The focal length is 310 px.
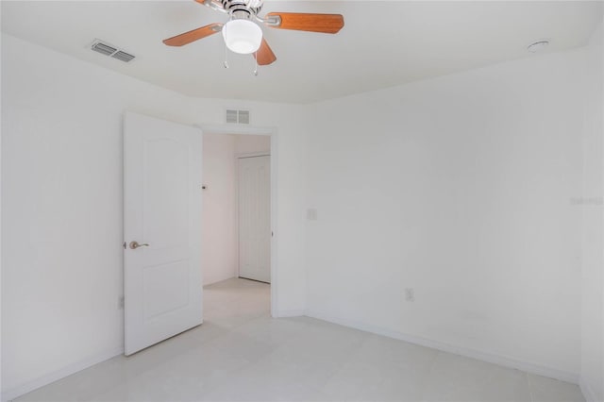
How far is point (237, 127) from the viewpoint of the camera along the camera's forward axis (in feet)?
10.9

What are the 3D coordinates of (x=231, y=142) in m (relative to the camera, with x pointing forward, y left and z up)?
(5.01, 1.15, 0.96)

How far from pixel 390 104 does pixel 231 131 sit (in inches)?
66.1

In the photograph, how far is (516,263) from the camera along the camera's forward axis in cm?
240

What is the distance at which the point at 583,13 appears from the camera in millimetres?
1769

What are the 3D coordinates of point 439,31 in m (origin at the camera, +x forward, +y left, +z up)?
(1.96, -0.88, 1.08)

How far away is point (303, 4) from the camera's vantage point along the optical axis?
5.56 feet

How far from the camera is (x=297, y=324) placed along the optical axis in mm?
3242

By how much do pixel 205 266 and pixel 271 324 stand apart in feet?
5.83

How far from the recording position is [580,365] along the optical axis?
218 centimetres

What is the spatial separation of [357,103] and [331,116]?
311mm

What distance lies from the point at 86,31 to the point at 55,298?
1.87 m

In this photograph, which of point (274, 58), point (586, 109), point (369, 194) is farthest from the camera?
point (369, 194)

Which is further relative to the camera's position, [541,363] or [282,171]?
[282,171]

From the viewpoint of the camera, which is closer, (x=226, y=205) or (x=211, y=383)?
(x=211, y=383)

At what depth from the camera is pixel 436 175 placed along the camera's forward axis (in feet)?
8.92

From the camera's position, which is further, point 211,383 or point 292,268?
point 292,268

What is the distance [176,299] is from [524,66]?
142 inches

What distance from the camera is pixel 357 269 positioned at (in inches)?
125

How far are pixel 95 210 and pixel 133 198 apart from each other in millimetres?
287

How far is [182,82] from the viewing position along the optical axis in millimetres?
2826

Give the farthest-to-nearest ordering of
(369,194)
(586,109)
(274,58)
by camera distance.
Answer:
1. (369,194)
2. (586,109)
3. (274,58)

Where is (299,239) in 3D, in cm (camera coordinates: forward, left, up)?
(352, 3, -44)
